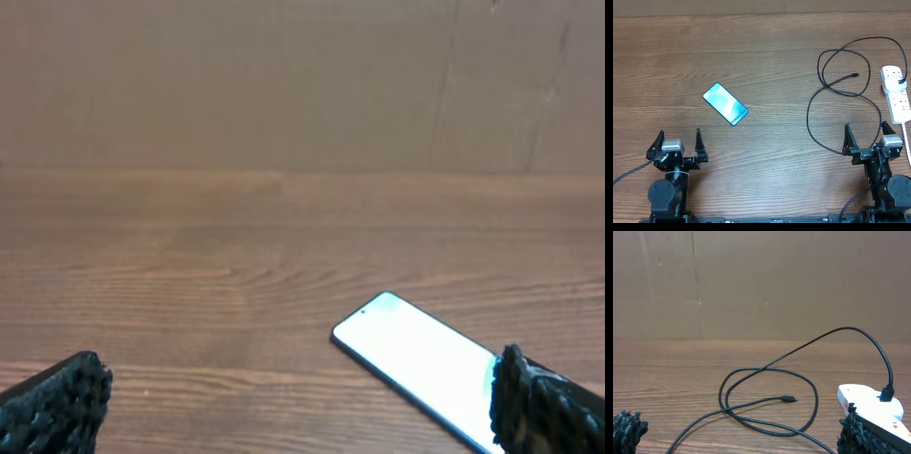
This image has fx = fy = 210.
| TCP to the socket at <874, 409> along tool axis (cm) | 15.3 |
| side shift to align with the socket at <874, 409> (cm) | right by 17.9 |
